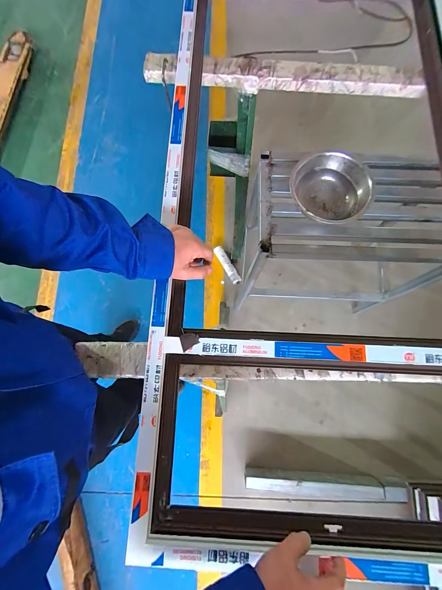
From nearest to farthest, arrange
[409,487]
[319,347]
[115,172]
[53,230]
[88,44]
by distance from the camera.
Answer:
[53,230], [319,347], [409,487], [115,172], [88,44]

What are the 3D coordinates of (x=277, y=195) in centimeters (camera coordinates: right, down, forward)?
(15.7, -27.8, 72.2)

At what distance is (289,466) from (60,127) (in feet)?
7.461

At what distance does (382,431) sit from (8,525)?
1406mm

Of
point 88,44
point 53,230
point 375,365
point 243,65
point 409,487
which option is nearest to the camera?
point 53,230

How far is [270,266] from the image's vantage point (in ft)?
4.430

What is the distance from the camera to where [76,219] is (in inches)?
13.53

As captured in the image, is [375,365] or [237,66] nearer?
[375,365]

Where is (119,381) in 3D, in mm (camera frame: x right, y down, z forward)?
(-372, 317, 950)

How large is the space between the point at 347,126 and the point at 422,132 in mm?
431

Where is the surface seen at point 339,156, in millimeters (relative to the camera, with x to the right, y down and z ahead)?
(300, -351, 655)

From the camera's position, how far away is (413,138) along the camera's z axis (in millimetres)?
1539

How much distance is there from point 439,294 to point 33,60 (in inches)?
109.69

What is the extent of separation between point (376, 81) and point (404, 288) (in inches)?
25.05

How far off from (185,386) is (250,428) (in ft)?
1.186

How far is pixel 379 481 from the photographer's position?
3.655ft

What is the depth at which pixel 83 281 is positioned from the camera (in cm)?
135.9

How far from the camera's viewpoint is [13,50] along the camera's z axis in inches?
66.22

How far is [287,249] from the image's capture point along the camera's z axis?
0.669 m

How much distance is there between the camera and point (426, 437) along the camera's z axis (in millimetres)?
1189

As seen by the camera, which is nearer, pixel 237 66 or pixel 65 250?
pixel 65 250

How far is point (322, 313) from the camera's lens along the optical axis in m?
1.335

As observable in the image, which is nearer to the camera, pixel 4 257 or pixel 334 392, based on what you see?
pixel 4 257
